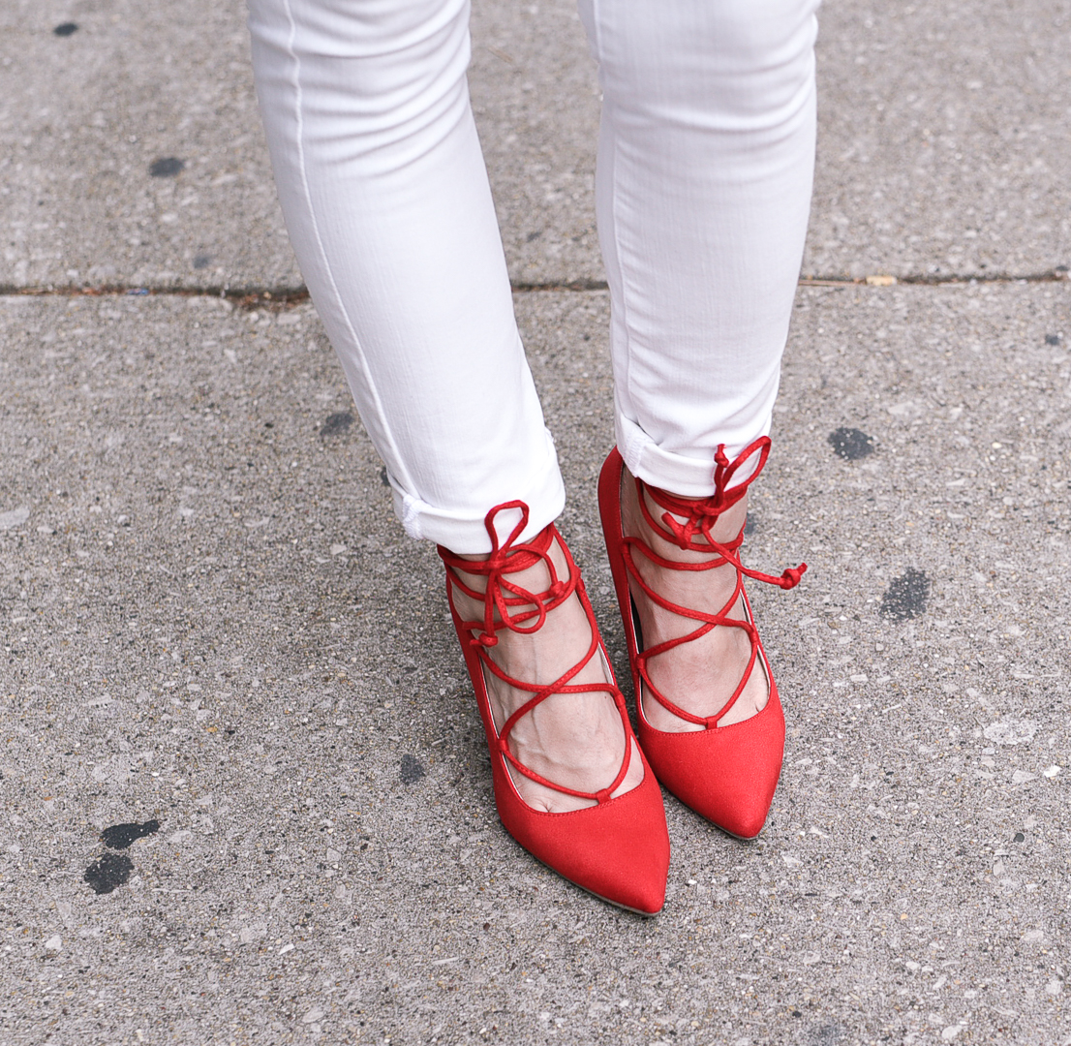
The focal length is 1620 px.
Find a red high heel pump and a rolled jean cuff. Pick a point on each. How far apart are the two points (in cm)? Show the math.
Red high heel pump: at (596, 830), depth ≈ 100.6 cm
Rolled jean cuff: at (474, 518), depth ≈ 94.4 cm
Gap across the image ≈ 20.7 cm
Depth gap = 100.6 - 94.4 = 6.2 cm
Straight-line distance = sqrt(gap across the image^2 + depth gap^2) = sqrt(20.7^2 + 6.2^2) = 21.6 cm
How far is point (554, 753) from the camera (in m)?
1.021
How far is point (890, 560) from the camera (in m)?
1.191
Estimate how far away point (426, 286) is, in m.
0.874
